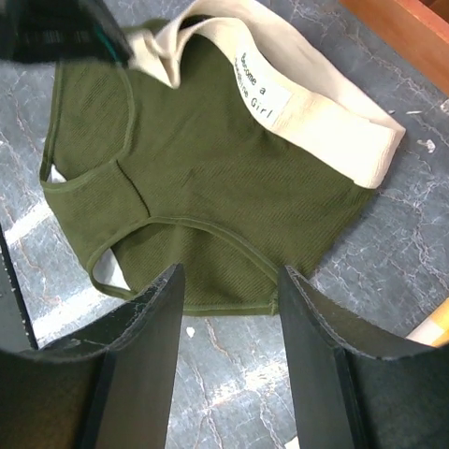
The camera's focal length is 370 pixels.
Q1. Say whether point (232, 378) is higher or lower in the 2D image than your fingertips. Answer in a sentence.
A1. In the 2D image, point (232, 378) appears lower than the fingertips.

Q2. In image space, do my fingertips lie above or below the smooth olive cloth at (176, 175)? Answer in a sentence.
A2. The fingertips appear below the smooth olive cloth at (176, 175) in the image.

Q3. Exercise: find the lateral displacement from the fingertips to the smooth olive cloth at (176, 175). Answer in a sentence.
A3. Taken left-right from the claw, the smooth olive cloth at (176, 175) is located 1.7 inches to the left.

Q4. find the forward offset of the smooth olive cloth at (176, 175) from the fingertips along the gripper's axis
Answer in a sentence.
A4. The smooth olive cloth at (176, 175) lies ahead of the gripper tips, along the gripper axis, by 5.2 inches.

